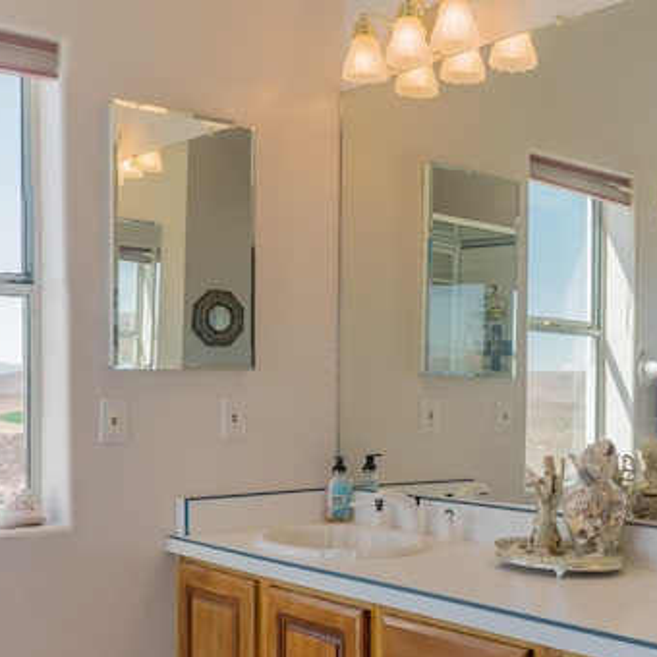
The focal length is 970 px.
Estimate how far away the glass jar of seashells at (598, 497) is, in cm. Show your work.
Edges: (600, 439), (600, 555)
True size ≈ 24.5 cm
Size in the image = 555 − 439 = 116 px
Distance = focal length × true size ÷ size in the image = 970 × 24.5 ÷ 116 = 204.9 cm
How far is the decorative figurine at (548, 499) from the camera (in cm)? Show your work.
Edges: (549, 455), (546, 554)
True size ≈ 21.9 cm
Size in the image = √((549 − 546)² + (554 − 455)²) = 99 px
Distance = focal length × true size ÷ size in the image = 970 × 21.9 ÷ 99 = 214.6 cm
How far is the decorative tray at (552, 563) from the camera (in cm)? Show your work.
Edges: (495, 546), (622, 569)
True size ≈ 27.0 cm
Size in the image = √((622 − 495)² + (569 − 546)²) = 129 px
Distance = focal length × true size ÷ size in the image = 970 × 27.0 ÷ 129 = 203.0 cm
